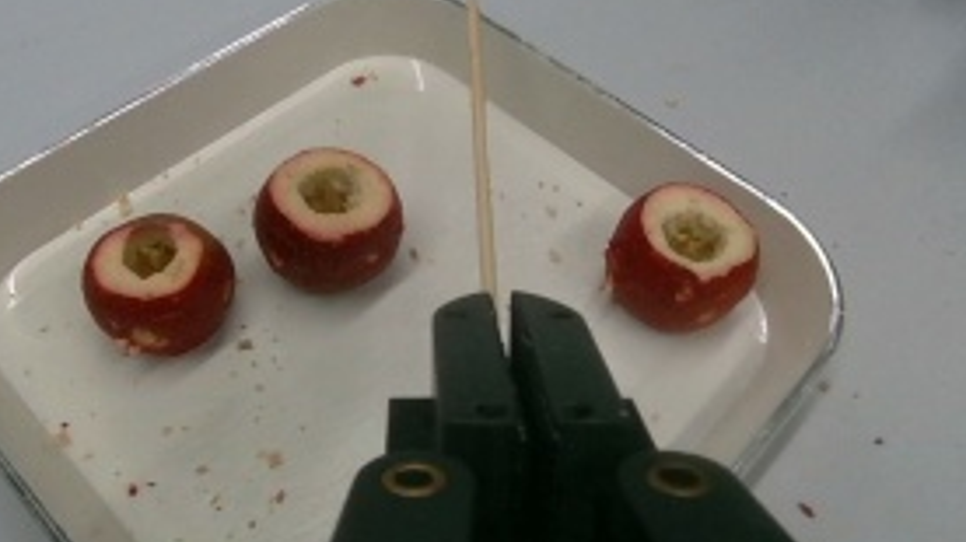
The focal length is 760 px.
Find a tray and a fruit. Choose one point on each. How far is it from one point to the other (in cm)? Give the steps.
Tray: pixel (180, 463), depth ≈ 14.6 cm
Fruit: pixel (684, 243), depth ≈ 15.7 cm
Difference in the image plane ≈ 11.0 cm
Depth difference = 15.7 - 14.6 = 1.1 cm
Total distance = √(difference in the image plane² + depth difference²) = √(11.0² + 1.1²) = 11.1 cm
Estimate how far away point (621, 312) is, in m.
0.17
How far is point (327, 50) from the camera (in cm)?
20.5
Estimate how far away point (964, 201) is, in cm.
19.6
